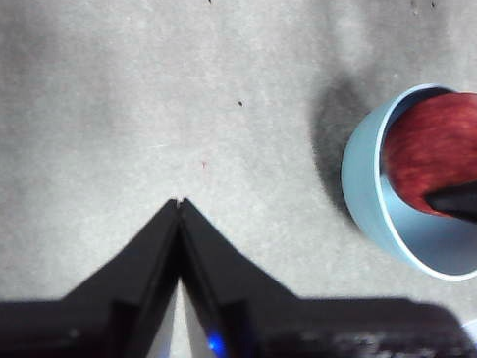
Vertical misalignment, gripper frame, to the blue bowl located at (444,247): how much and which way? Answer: down 0.106 meters
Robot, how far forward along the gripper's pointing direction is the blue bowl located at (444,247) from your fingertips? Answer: 0.139 meters
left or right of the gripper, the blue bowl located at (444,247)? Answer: right
